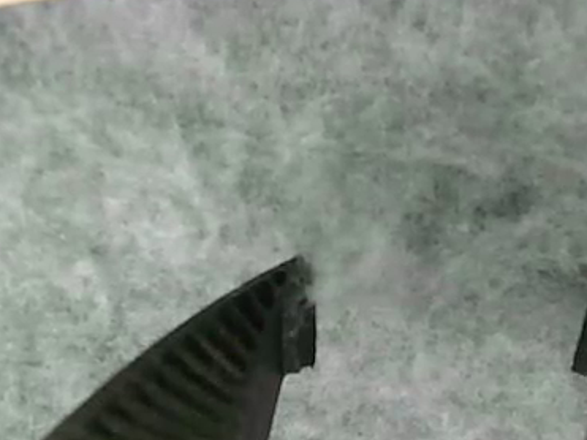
How far off is pixel x=45, y=323 from whoever took this picture in centimeters? Return JSON. -> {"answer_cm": 13.6}
How far into the scene is pixel x=128, y=49, counting from the camera in centimeters? Return JSON. -> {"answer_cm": 11.0}
How far away does pixel x=125, y=13 sit from the point where this was shot in centimeters? Return JSON. -> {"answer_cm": 10.7}
